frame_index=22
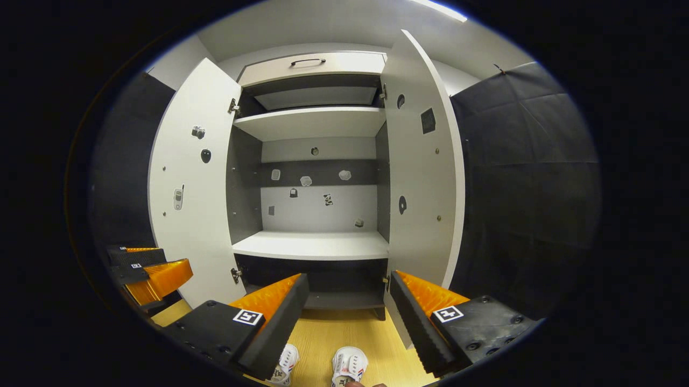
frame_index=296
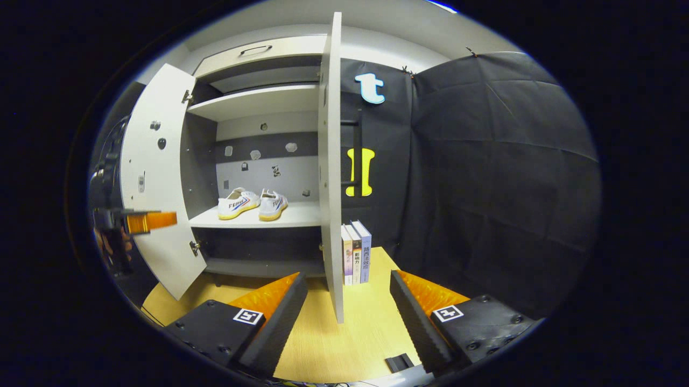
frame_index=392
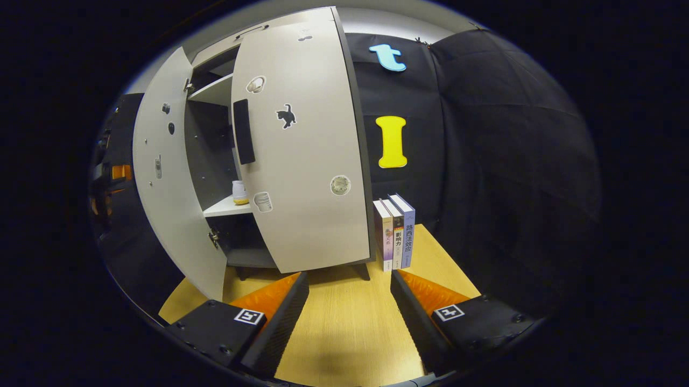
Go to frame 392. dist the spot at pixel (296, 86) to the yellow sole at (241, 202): 35.8 cm
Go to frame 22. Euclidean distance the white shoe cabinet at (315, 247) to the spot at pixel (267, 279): 29.4 cm
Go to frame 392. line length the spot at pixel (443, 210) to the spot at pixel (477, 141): 52.6 cm
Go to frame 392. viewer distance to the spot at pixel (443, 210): 93.2 cm
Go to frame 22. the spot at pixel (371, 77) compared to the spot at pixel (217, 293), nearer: the spot at pixel (217, 293)
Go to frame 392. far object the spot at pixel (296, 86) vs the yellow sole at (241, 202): the yellow sole at (241, 202)
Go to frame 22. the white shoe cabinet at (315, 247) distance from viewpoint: 47.1 cm
